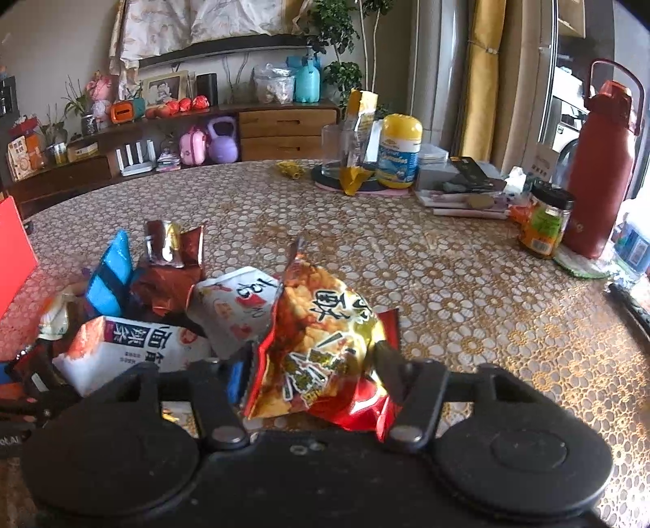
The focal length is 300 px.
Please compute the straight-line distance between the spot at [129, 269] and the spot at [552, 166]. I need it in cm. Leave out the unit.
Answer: 55.8
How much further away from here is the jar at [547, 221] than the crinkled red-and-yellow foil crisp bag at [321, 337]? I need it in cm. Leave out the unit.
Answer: 15.8
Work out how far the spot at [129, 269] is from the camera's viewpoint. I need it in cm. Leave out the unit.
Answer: 19.1
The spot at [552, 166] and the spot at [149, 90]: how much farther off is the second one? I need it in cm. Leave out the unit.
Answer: 105.8
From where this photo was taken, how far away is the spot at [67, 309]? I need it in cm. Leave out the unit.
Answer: 18.5
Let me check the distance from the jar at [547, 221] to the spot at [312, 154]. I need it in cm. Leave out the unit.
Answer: 136.3
